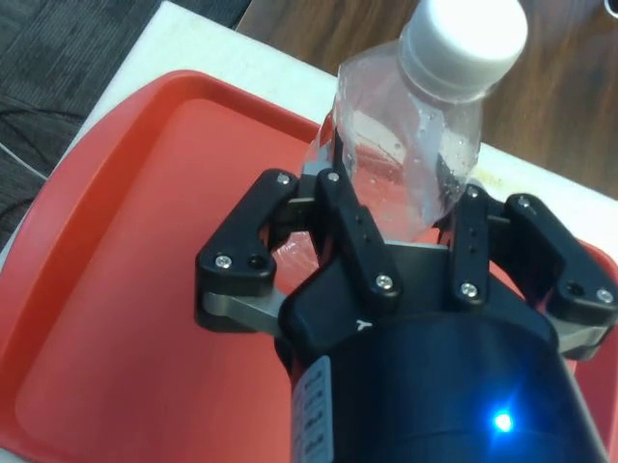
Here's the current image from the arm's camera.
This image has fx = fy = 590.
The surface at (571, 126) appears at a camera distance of 50 cm.
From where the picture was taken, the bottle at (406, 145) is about 19 cm away.
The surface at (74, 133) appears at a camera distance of 121 cm.
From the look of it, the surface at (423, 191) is 19 cm from the camera.
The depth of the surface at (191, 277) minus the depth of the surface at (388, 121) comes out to 18 cm.
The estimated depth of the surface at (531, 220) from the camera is 18 cm.
